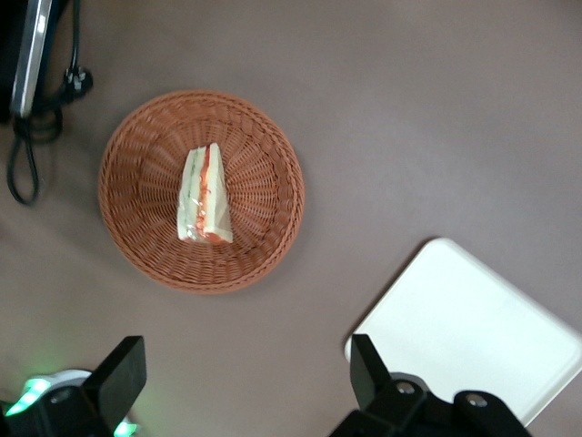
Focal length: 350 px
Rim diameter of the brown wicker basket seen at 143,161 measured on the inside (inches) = 10.7
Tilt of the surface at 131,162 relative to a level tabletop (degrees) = 58
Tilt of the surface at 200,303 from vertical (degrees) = 90
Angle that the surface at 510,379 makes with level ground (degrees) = 0
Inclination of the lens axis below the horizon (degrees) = 79
